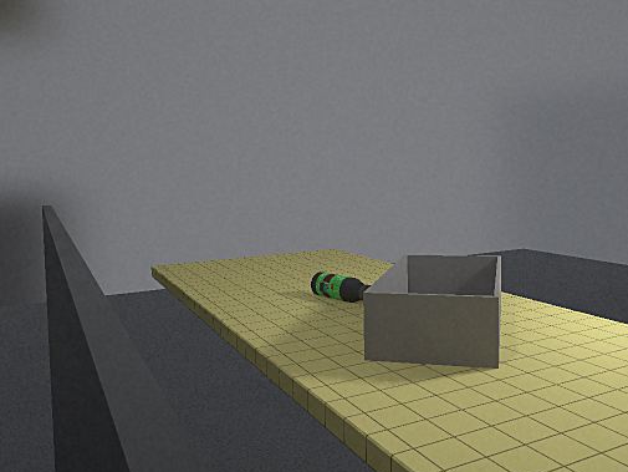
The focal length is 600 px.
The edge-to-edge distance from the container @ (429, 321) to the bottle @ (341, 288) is 2.0 inches.
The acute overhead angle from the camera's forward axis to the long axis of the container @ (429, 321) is 18 degrees.
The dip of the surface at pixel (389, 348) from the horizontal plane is 90 degrees.
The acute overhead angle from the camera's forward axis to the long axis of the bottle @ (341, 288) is 39 degrees.
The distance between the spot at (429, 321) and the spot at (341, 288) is 14.4 inches.
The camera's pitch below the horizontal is 7 degrees.
